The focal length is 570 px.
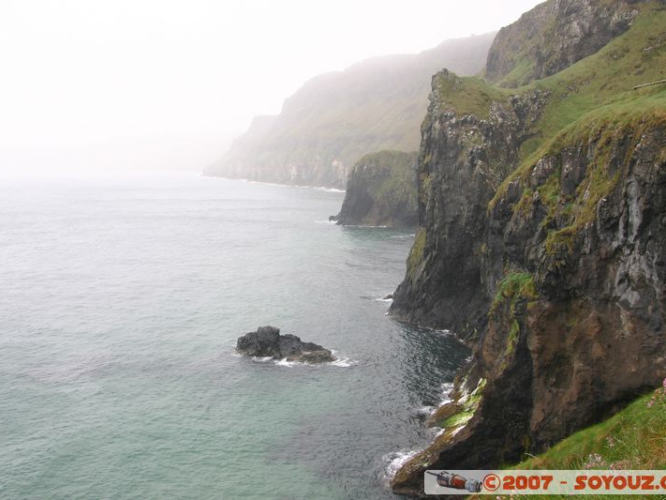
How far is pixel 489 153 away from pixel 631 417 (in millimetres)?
46149

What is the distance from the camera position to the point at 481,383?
46834 mm

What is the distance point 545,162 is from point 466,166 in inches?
803

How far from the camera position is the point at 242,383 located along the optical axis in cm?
5521

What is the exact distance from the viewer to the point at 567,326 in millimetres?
37939

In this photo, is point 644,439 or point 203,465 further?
point 203,465

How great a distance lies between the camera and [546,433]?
36606 mm

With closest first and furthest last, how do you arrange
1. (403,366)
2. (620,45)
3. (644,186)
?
(644,186) < (403,366) < (620,45)

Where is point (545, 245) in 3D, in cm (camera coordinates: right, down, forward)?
(1525, -33, 4054)

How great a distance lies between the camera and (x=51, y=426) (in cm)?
4607

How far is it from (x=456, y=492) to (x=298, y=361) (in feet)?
86.7

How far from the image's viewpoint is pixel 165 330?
6981 centimetres

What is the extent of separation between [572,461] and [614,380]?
9224 millimetres

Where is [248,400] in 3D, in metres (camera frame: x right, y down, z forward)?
(-7.65, 13.62, 51.51)

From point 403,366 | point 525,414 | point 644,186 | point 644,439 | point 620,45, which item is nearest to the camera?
point 644,439

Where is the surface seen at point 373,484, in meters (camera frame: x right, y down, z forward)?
(2.75, 15.99, 38.67)

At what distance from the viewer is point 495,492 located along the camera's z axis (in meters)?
23.2

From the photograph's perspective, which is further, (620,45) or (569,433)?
(620,45)

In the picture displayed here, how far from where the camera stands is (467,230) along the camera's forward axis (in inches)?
2661

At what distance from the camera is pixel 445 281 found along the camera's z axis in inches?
2775

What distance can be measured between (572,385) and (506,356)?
20.9 ft

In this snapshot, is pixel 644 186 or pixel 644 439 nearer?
pixel 644 439

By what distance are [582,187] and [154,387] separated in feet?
135
